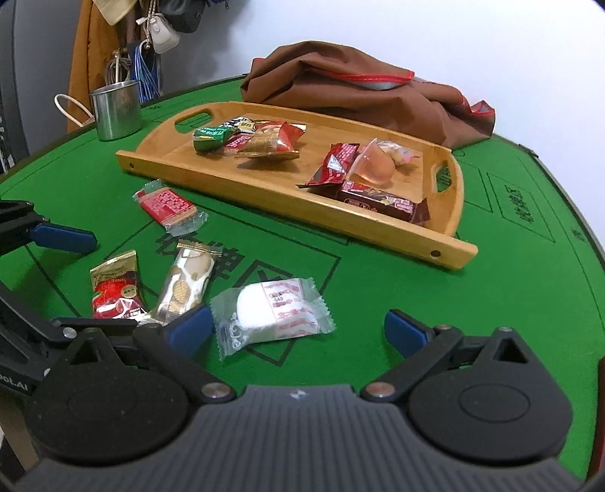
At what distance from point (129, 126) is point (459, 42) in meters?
0.856

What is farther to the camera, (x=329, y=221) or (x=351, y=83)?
(x=351, y=83)

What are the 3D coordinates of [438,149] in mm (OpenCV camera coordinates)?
(195, -128, 345)

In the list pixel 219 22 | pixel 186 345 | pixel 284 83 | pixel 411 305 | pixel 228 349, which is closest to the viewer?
pixel 186 345

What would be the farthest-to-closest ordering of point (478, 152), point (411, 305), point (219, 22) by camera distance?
point (219, 22) > point (478, 152) > point (411, 305)

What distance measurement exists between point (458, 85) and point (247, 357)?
878 millimetres

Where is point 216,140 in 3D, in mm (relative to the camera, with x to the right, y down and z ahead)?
(-90, -111, 288)

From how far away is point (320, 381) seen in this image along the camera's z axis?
0.135 metres

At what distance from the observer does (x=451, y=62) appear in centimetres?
60.9

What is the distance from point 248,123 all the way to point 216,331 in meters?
0.296

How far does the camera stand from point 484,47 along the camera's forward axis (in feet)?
1.733

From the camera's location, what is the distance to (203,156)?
0.990 ft

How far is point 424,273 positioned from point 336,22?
2.798ft

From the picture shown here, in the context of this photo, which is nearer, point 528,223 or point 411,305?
point 411,305

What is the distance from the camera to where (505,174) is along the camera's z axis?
1.353 ft

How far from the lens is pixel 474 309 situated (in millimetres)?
178

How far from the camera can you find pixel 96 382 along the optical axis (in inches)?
1.93

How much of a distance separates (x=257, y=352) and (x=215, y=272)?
0.067 m

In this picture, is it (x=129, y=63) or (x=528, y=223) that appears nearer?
(x=528, y=223)

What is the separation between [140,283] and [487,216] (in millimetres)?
359

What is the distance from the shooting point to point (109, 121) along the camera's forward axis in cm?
35.5

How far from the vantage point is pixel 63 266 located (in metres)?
0.171

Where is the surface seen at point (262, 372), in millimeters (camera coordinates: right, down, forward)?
(-19, 69, 137)
